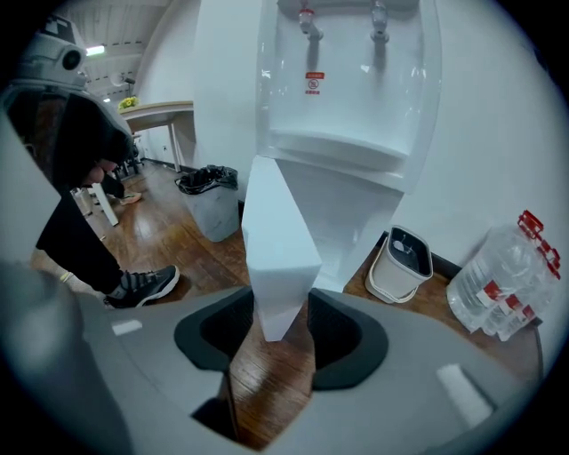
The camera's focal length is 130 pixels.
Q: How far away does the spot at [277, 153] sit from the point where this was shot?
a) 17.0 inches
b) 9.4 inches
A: b)
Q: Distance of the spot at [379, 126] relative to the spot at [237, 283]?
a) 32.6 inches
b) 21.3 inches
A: b)
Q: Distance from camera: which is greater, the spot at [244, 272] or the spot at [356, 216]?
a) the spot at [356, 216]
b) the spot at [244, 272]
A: b)
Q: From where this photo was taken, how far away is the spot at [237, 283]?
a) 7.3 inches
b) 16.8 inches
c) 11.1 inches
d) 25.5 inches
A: b)
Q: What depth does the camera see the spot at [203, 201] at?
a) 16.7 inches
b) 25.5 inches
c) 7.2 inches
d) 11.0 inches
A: a)
